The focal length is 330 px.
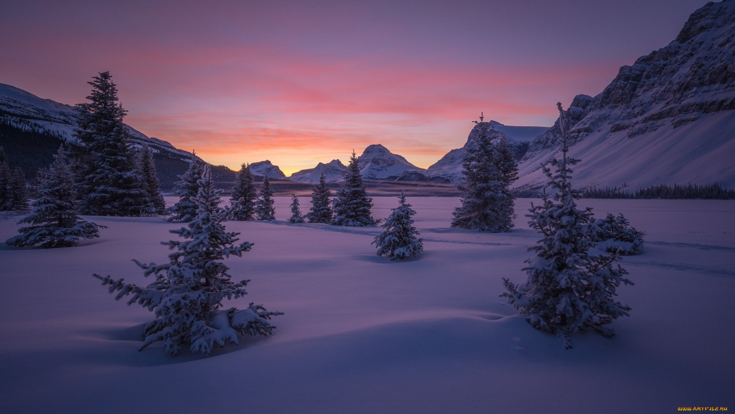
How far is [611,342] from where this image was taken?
5.44 meters

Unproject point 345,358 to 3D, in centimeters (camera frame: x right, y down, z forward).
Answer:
(-30, 205, 444)

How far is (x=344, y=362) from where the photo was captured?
14.3ft

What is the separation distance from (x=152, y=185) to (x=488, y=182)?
34911 millimetres

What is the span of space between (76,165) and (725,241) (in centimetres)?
4289

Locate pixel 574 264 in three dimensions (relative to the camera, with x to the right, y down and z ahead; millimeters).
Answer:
(3268, 910, 5191)

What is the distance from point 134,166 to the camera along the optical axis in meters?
29.1

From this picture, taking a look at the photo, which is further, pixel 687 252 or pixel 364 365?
pixel 687 252

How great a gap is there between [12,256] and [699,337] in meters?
18.4

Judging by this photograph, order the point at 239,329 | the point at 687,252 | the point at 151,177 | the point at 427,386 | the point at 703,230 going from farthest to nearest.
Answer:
1. the point at 151,177
2. the point at 703,230
3. the point at 687,252
4. the point at 239,329
5. the point at 427,386

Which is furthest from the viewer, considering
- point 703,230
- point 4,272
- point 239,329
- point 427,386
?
point 703,230

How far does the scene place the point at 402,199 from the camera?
14422 millimetres

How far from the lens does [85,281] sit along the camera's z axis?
27.8ft

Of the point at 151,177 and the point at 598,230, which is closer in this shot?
the point at 598,230

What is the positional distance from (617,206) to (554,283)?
235 ft

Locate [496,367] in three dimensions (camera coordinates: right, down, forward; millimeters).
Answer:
(1749, 2168, 4449)

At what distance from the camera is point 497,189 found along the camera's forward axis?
2647cm

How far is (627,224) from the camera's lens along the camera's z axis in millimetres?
14219

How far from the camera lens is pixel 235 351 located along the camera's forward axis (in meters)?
4.78

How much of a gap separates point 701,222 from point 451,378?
37.7 metres

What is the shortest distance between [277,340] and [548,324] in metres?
4.50

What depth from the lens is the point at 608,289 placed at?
5648 mm

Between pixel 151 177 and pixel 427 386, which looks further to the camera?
pixel 151 177
